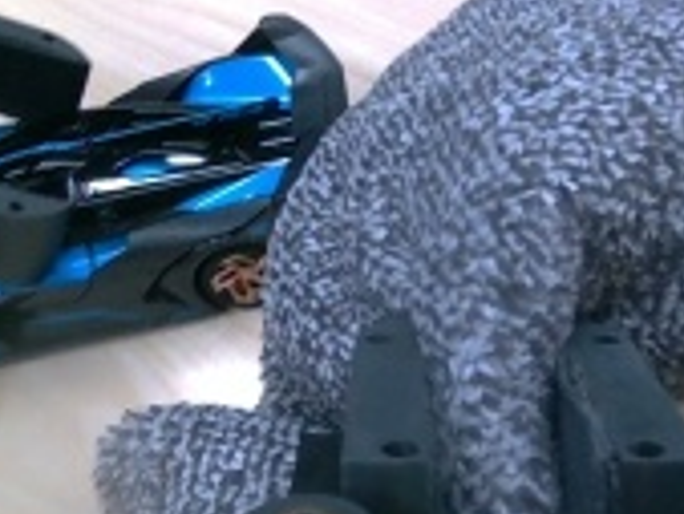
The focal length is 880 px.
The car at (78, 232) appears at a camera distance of 0.21 m.
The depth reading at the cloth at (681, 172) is 0.09 m.
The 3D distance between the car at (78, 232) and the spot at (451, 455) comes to 0.14 m.
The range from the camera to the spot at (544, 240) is 0.09 m.
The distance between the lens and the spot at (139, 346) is 0.22 m.
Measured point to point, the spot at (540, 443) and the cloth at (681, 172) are 0.03 m apart.
